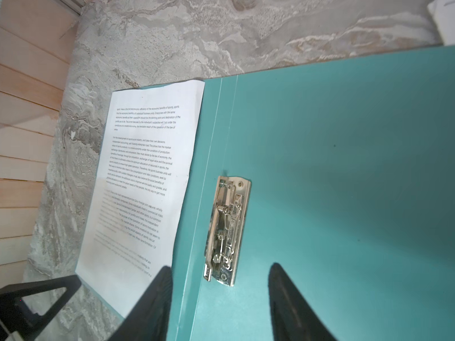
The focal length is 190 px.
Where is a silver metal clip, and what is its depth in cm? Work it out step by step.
Position in the image: (232, 194)
Edges: (209, 227), (242, 232)
Apparent size = √((242 - 209)² + (232 - 227)²) = 33 px
Actual size ≈ 3.3 cm
Depth = focal length · actual size / apparent size = 190 · 3.3 / 33 = 19.0 cm
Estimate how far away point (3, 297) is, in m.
0.203
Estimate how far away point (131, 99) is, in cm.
30.6
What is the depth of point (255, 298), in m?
0.170
